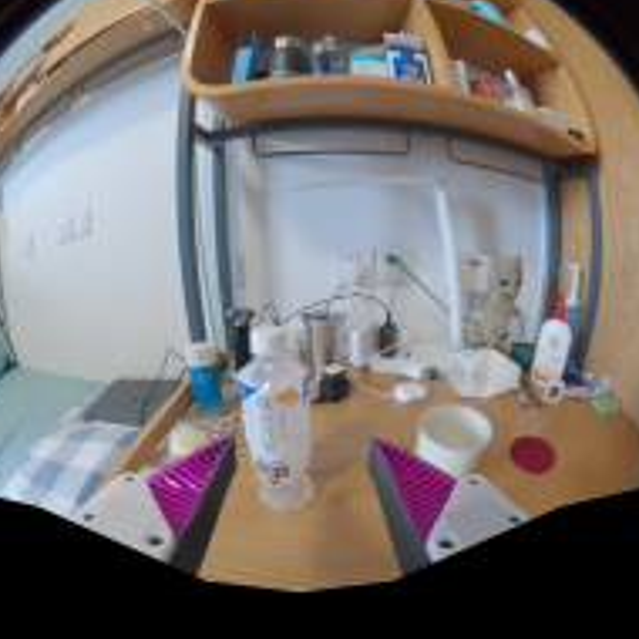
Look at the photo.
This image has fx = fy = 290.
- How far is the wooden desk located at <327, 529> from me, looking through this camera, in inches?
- It's 10.4 in away.
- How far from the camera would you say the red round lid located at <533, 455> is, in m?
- Its depth is about 0.319 m.
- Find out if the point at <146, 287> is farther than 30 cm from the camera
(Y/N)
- Y.
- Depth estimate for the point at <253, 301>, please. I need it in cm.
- Somewhere near 66.9 cm.
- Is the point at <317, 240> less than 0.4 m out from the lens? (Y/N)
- N.
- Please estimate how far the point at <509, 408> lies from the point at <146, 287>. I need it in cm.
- ~94.6 cm
